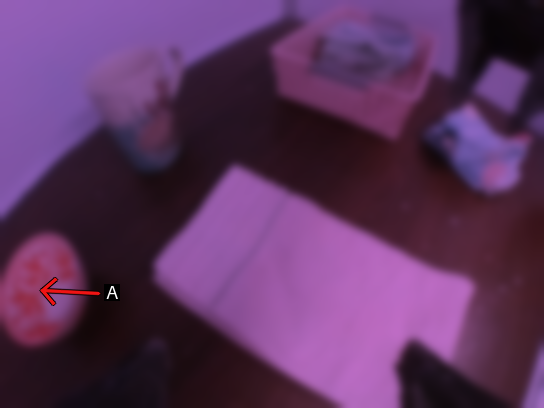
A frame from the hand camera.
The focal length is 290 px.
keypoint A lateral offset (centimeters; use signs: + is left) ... 26.5
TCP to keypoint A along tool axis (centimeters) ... 11.2
